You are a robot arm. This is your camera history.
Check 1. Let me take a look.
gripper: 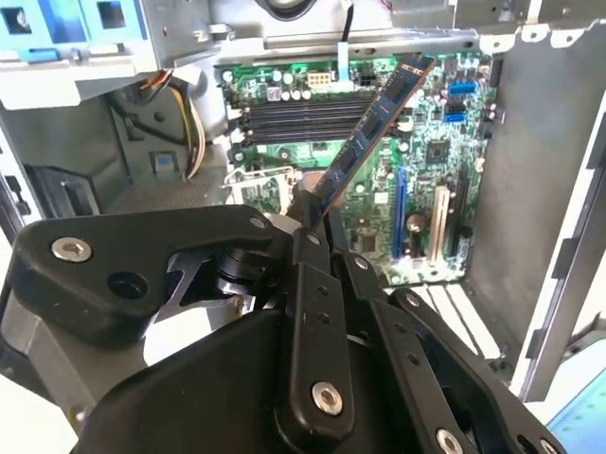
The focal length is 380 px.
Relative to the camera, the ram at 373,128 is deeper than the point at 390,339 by 57mm.
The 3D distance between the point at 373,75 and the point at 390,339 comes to 289mm.
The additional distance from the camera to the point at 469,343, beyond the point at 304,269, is 252mm.
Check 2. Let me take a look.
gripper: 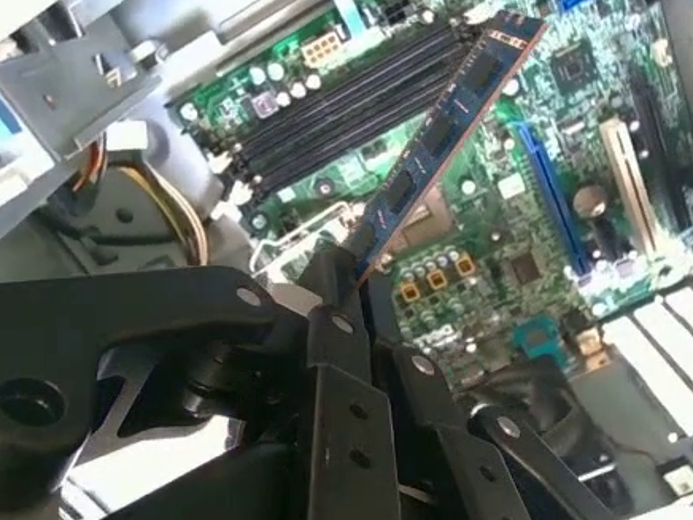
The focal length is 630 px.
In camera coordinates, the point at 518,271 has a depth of 391mm.
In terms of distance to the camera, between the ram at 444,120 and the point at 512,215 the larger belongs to the point at 512,215.
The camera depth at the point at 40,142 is 203mm.
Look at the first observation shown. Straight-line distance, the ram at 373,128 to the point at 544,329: 221mm.
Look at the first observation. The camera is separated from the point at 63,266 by 65mm.
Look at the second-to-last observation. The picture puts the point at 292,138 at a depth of 345mm.
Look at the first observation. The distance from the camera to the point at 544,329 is 264mm.
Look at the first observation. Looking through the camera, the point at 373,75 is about 323mm away.
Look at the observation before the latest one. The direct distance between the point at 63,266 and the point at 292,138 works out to 296mm.
